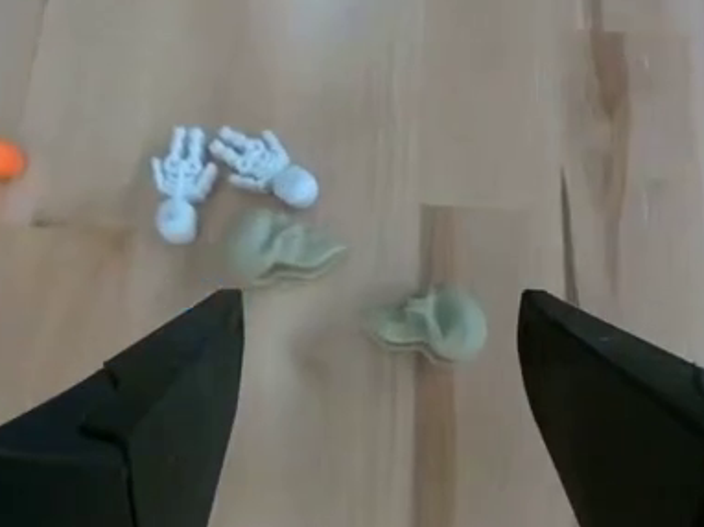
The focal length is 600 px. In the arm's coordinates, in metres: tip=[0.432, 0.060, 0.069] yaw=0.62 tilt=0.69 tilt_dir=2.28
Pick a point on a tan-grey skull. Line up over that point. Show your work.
Tan-grey skull: pixel (432, 325)
Spot straight below the gripper: (389, 361)
Error right in the picture ≈ 0.013 m
Error up in the picture ≈ 0.011 m
Picture right, in the arm's axes = (cos(yaw), sin(yaw)) = (cos(0.62), sin(0.62)) = (0.814, 0.581)
Picture up, in the arm's axes = (-sin(yaw), cos(yaw)) = (-0.581, 0.814)
Move = error right · picture right + error up · picture up = 0.013 · (0.814, 0.581) + 0.011 · (-0.581, 0.814) = (0.004, 0.017) m
Target = tip + move = (0.432, 0.060) + (0.004, 0.017) = (0.436, 0.077) m
Length of the move = √(0.004² + 0.017²) = 0.017 m
Lined up to begin with (within 0.02 m)? 0.017 < 0.02, so yes
